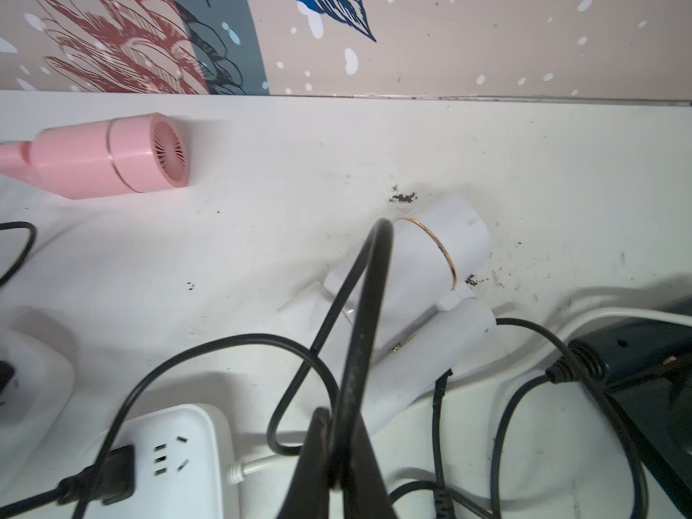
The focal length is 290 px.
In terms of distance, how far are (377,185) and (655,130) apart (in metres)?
0.316

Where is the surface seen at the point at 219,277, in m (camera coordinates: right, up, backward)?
(-0.118, -0.015, -0.268)

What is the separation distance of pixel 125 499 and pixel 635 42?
0.597 meters

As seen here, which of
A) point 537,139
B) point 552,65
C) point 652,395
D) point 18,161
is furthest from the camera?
point 552,65

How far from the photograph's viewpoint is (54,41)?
0.360 m

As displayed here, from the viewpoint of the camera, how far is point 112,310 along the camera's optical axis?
0.842ft

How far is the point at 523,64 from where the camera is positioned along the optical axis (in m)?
0.353

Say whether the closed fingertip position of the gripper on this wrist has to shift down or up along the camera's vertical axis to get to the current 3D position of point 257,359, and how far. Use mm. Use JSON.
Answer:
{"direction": "down", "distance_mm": 27}

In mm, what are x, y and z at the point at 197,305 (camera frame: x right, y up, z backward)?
(-134, -38, -258)

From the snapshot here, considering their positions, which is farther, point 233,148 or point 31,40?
point 31,40

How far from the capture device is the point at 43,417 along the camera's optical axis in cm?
20.9

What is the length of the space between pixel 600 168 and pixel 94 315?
1.686ft

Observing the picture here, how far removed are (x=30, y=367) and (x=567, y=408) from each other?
397mm

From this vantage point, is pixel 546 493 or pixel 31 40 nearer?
pixel 546 493

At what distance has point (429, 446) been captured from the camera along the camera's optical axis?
0.213 metres

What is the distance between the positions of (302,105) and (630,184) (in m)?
0.364

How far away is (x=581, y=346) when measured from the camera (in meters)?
0.218

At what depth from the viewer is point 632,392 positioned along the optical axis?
19.7 cm

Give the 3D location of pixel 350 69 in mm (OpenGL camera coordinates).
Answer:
(5, 226, -369)

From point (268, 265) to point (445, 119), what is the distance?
0.258 meters

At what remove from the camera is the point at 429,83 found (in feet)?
1.236

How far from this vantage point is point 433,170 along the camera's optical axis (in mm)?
315

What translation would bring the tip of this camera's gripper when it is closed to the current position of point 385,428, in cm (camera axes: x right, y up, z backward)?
(3.1, -6.7, -12.3)

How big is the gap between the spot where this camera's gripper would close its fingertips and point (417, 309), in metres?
0.146

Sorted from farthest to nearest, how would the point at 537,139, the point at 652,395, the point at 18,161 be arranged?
the point at 537,139 > the point at 18,161 > the point at 652,395

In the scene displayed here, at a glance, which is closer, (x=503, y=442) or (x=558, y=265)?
(x=503, y=442)

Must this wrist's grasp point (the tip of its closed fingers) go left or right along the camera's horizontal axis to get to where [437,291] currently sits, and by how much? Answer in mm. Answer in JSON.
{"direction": "right", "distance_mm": 73}
